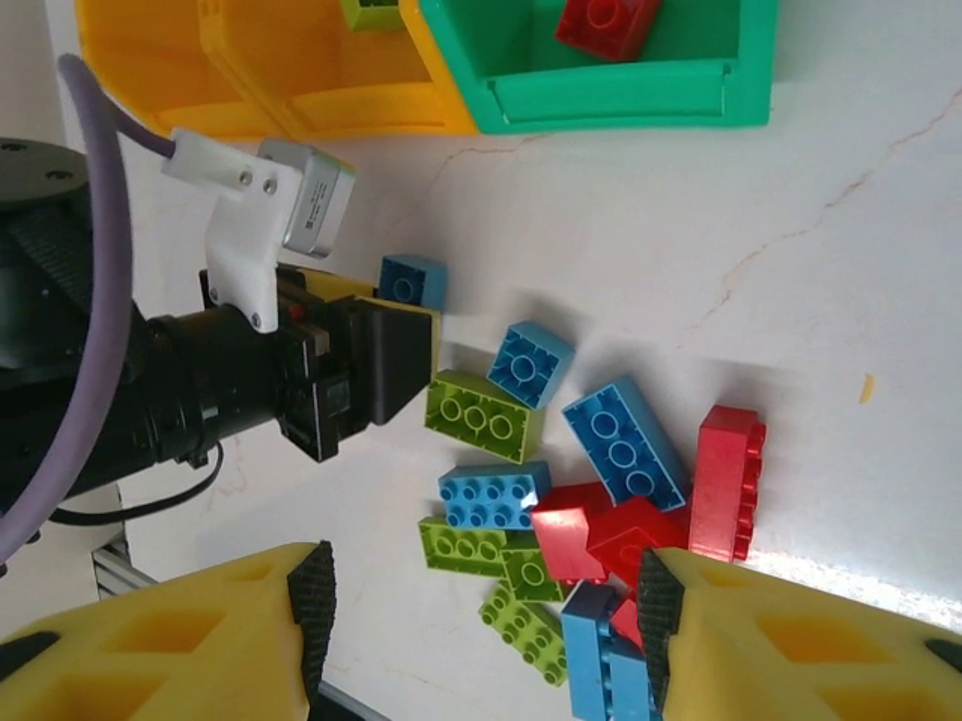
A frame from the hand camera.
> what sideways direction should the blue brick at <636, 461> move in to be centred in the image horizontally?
Left
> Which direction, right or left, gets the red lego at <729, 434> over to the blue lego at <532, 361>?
Left
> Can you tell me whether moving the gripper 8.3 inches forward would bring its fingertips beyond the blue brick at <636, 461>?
Yes
